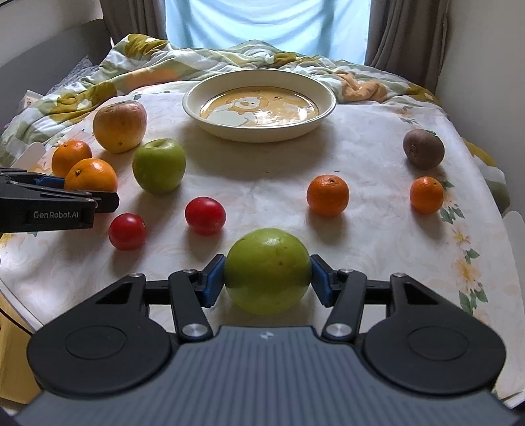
### Which of the green apple located at x=267, y=270 or the kiwi located at x=423, y=148 leaves more empty space between itself and the top of the image?
the green apple

### Treating the picture as a map oriented with north at the top, which is further south: the kiwi located at x=423, y=148 or the green apple located at x=267, y=270?
the green apple

### Pulled directly away from the camera, would the kiwi located at x=423, y=148 lead the way ahead of the green apple located at x=267, y=270?
yes

### With fake shallow focus locked on the nearest part of the scene, which of the green apple located at x=267, y=270 or the kiwi located at x=423, y=148 would look crisper?
the green apple

### From the camera's viewpoint, would 'go left of the green apple located at x=267, y=270' be a good hint for finding the kiwi located at x=423, y=148?
no

### If a divider is placed between the green apple located at x=267, y=270 and the kiwi located at x=423, y=148, on which side of it in the image does the green apple located at x=267, y=270 end up, left or right?
left

